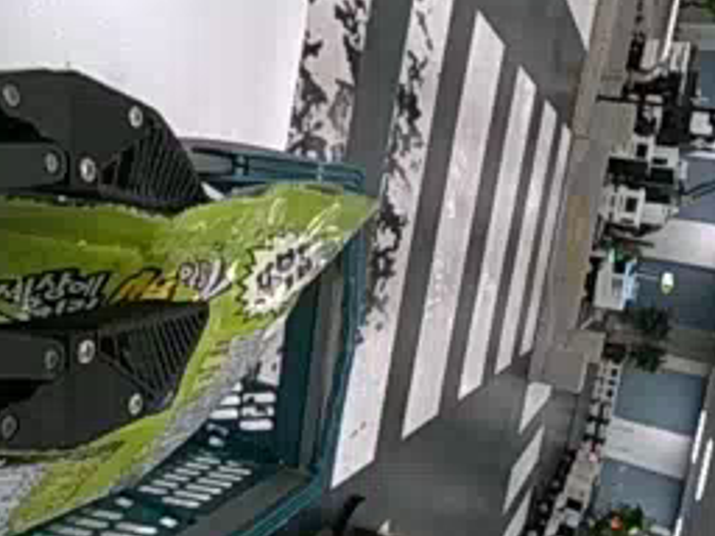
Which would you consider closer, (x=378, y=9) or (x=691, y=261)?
(x=378, y=9)

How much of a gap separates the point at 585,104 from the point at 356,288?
6.174 meters

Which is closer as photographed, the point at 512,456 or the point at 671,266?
the point at 512,456

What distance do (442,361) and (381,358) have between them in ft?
3.027

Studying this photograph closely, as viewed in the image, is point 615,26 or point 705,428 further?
point 705,428

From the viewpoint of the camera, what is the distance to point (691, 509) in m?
11.152

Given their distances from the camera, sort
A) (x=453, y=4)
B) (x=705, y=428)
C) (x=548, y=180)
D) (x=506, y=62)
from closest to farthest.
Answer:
(x=453, y=4)
(x=506, y=62)
(x=548, y=180)
(x=705, y=428)

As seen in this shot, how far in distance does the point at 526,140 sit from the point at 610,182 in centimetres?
476.3

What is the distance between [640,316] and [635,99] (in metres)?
7.797

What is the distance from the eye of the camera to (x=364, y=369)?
2620mm

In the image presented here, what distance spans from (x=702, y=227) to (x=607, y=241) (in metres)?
5.118

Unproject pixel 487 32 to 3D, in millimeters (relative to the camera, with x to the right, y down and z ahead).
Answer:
(692, -1254, 3149)

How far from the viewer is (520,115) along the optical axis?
158.85 inches

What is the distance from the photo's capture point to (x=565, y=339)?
696.1 centimetres

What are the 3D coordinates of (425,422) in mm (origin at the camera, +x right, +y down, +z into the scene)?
(407, 908, 3539)

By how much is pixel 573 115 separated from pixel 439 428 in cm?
362.4

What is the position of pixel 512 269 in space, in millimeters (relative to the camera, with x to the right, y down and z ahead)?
(1220, 11, 4679)

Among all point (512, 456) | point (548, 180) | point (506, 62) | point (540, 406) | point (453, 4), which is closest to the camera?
point (453, 4)

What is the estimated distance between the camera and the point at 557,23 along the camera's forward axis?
176.39 inches

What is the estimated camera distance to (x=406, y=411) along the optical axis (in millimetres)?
3196

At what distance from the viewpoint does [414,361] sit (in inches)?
124.42

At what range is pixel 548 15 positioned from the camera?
13.790 ft

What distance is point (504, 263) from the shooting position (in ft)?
14.431
